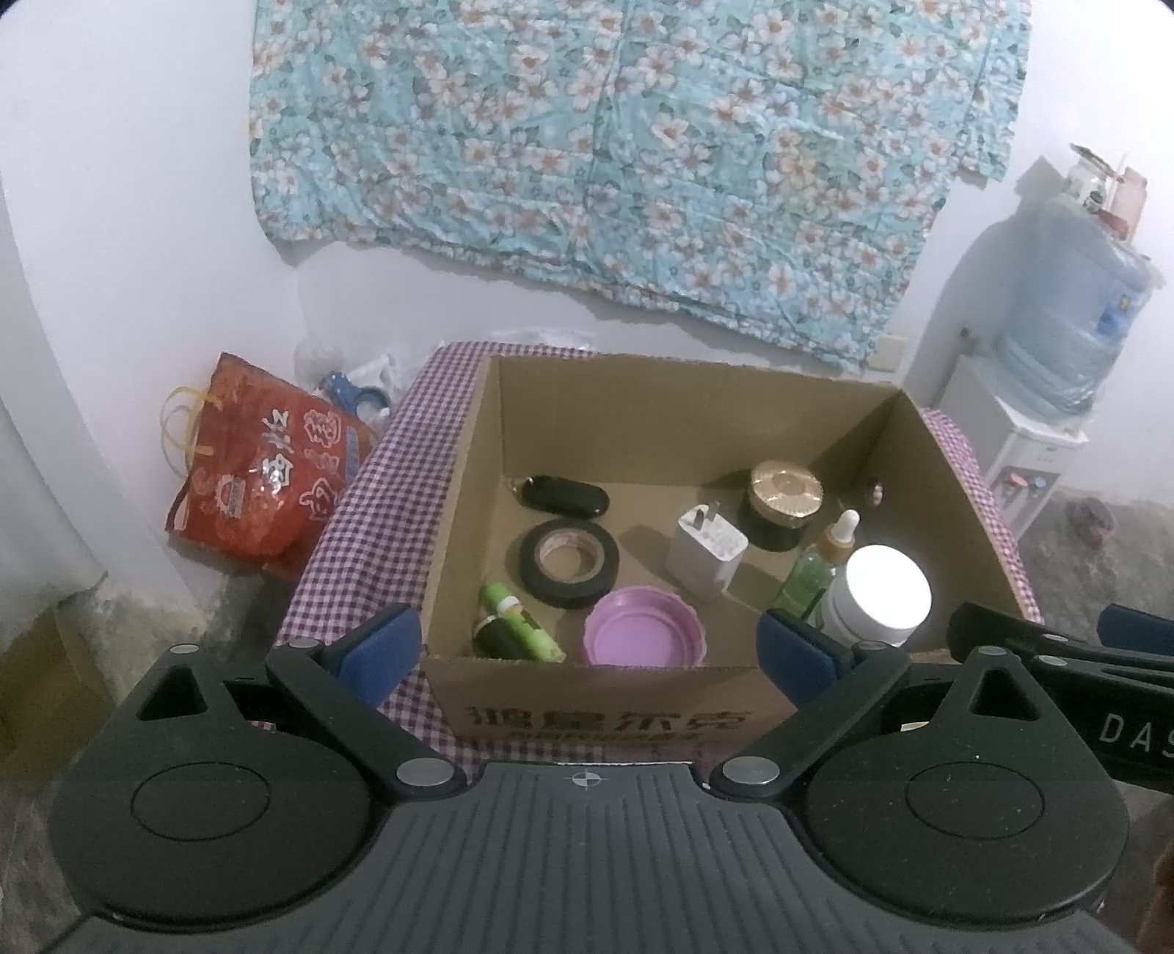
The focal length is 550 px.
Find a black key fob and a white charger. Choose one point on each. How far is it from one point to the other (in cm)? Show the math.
Black key fob: pixel (569, 496), depth: about 39.3 cm
White charger: pixel (706, 551), depth: about 32.8 cm
Offset in the image plane: about 9.1 cm
Depth offset = 39.3 - 32.8 = 6.5 cm
Straight-line distance = sqrt(offset in the image plane^2 + depth offset^2) = sqrt(9.1^2 + 6.5^2) = 11.2 cm
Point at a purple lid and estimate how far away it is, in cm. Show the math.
Location: (644, 628)
Edge pixels: (584, 625), (704, 628)
Apparent span = sqrt((704 - 584)^2 + (628 - 625)^2) = 120 px
True span: about 7.1 cm
Distance = focal length * true span / apparent span = 550 * 7.1 / 120 = 32.5 cm
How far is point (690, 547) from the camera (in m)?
0.338
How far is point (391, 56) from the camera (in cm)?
64.6
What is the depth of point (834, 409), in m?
0.375
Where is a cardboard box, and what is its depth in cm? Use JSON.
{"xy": [470, 456], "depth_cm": 28.7}
